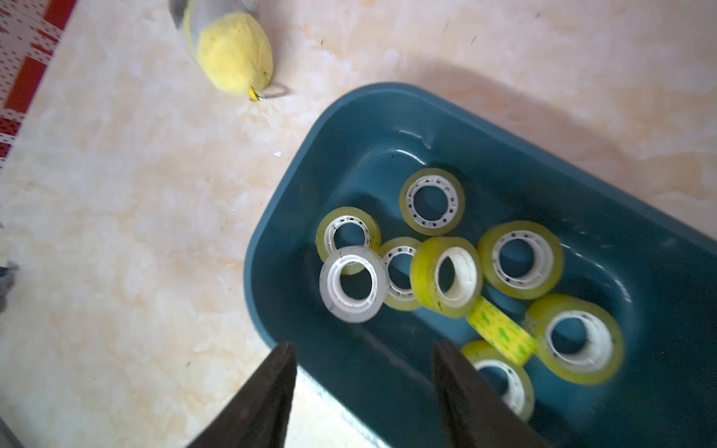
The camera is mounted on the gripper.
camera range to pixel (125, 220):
260 millimetres
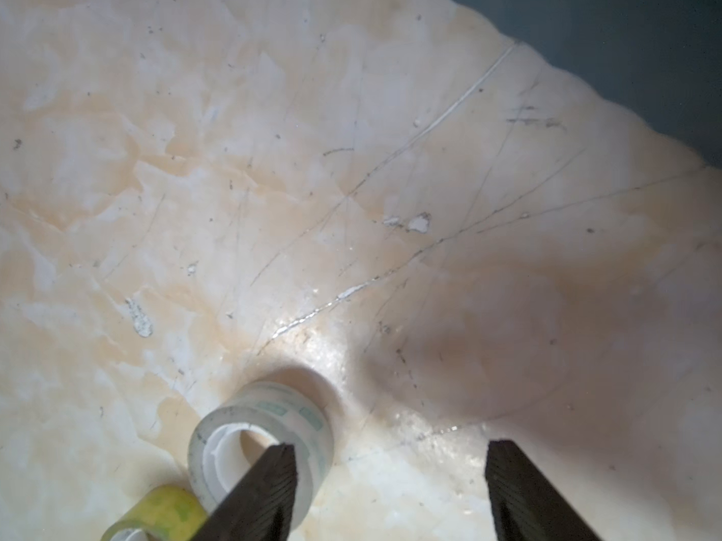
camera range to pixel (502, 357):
109 millimetres
